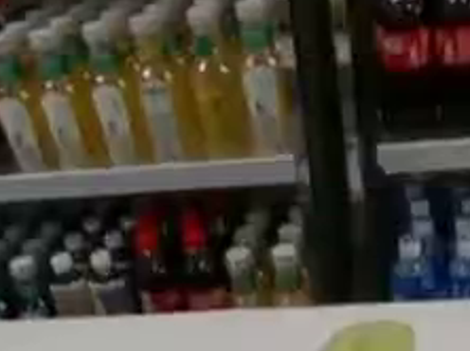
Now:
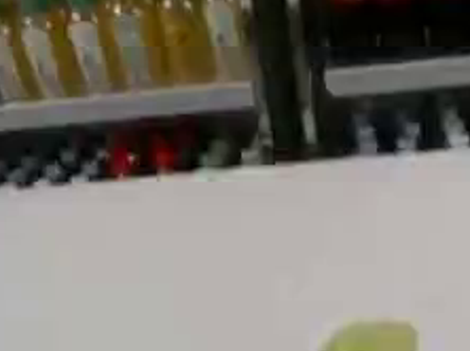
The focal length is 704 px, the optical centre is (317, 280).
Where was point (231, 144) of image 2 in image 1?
[268, 219]
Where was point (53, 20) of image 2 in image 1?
[76, 83]
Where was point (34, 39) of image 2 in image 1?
[55, 104]
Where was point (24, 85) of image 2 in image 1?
[43, 154]
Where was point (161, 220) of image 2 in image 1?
out of view
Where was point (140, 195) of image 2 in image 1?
[152, 341]
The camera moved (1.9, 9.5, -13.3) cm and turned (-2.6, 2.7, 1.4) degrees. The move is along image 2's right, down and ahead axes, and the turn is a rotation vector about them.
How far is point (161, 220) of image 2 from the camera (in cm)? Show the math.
Same point in image 1: out of view, so can't triangulate
Depth ~ 54.6 cm
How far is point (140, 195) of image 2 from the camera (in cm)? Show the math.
Same point in image 1: (152, 341)
Lens distortion: small
With the camera's turn undone = (152, 341) rotated by (2.6, -2.7, -1.4) degrees = (118, 314)
Disparity in y = 314 - 195 = 119 px
Pixels from centre = 314 - 280 = 34 px
Depth = (focal length * move down - pixels from centre * move ahead) / disparity = (704 * 9.5 - 34 * (-13.3)) / 119 = (6688 - (-452.2)) / 119 = 7140.2 / 119 = 60.0 cm
